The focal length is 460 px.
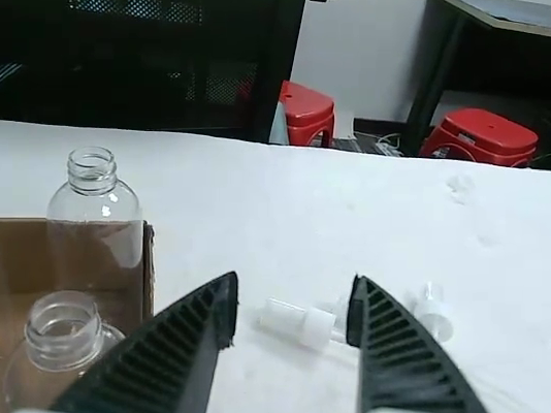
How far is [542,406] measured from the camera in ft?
0.99

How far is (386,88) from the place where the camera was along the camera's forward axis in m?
2.17

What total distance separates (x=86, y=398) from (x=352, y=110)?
2.24 metres

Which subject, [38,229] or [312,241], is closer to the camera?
[38,229]

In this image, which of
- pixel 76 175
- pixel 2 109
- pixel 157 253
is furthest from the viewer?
pixel 2 109

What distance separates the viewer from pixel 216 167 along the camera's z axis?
472 millimetres

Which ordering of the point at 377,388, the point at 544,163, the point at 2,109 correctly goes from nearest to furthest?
1. the point at 377,388
2. the point at 2,109
3. the point at 544,163

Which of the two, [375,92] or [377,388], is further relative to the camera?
[375,92]

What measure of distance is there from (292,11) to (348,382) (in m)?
0.46

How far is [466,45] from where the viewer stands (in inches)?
76.43

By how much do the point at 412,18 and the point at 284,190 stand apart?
5.966ft

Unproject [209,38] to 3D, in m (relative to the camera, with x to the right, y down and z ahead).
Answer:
(-0.085, -0.218, 0.614)

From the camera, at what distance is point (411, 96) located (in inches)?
86.55

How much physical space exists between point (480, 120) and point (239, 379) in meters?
1.65

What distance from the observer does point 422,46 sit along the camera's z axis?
6.791 ft

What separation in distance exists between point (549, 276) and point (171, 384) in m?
0.43

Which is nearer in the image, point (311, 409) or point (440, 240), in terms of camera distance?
point (311, 409)

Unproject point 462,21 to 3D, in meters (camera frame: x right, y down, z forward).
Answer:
(0.722, -0.714, 1.835)

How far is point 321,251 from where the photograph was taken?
1.281 ft

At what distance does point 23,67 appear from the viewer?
1.997 ft

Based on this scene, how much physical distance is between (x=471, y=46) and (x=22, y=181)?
6.412 feet

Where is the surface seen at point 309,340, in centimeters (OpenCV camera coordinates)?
(2.2, 8.8, 30.4)

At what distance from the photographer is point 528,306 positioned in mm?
383
